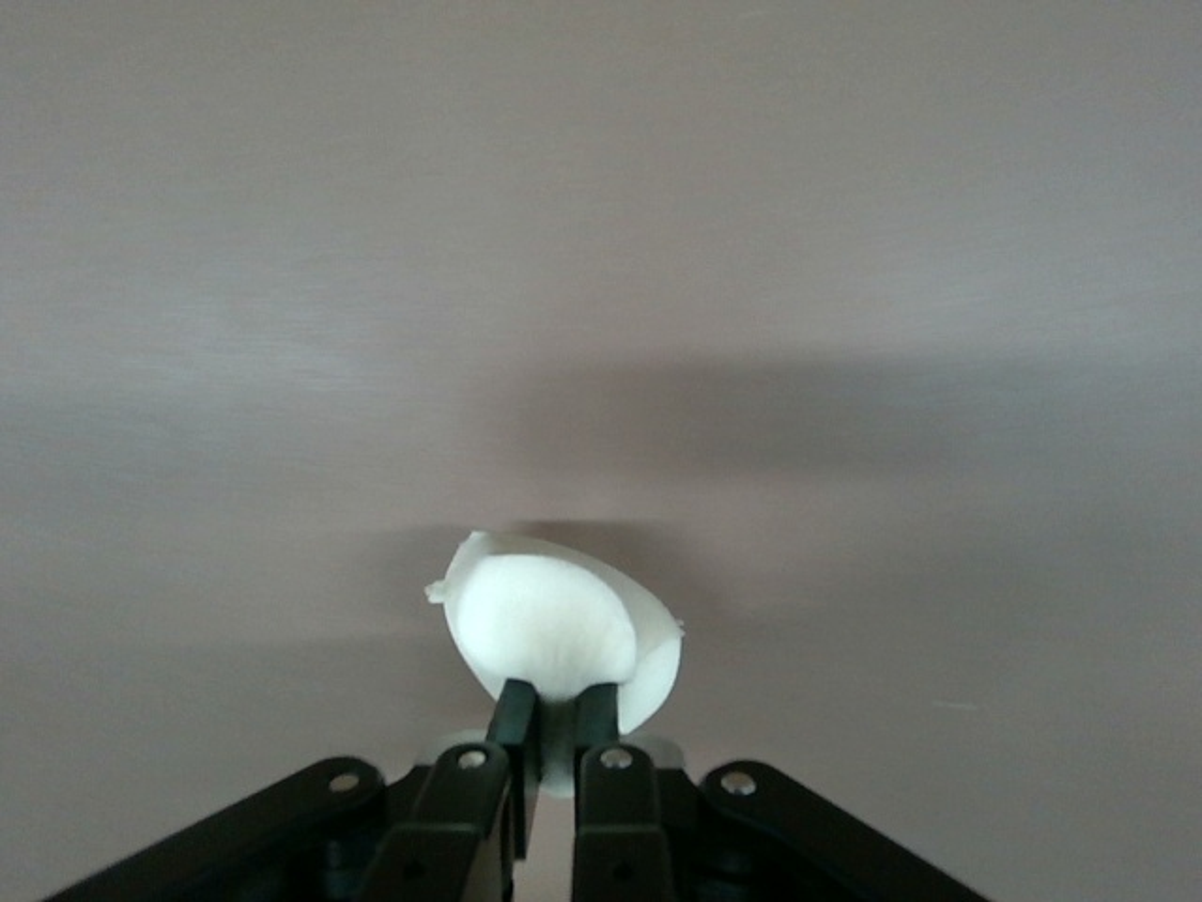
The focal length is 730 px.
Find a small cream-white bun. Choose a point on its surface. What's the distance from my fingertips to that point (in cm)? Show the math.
Where the fingertips would meet: pixel (561, 734), depth ≈ 16.4 cm
Small cream-white bun: pixel (554, 630), depth ≈ 14.7 cm
Ahead = object depth − fingertip depth = 14.7 − 16.4 = -1.7 cm
Right of the fingertips ≈ 0.0 cm
Down from the fingertips ≈ -2.8 cm
Total distance = √(ahead² + right² + down²) = √((-1.7)² + 0.0² + (-2.8)²) = 3.3 cm
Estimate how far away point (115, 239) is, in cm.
17.3
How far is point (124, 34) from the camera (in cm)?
16.9
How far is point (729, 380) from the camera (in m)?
0.185
